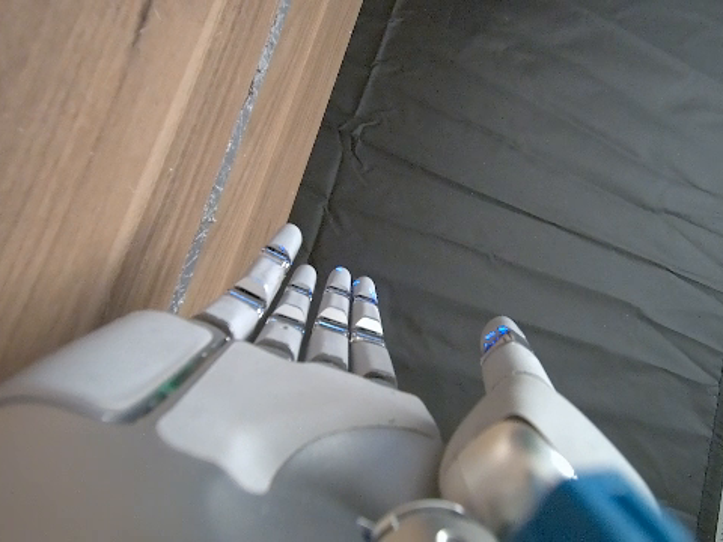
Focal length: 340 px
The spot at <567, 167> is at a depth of 23.0 inches.
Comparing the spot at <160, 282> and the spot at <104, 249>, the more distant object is the spot at <160, 282>.
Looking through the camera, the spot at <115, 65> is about 5.8 inches away.
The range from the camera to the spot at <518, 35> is 23.9 inches.
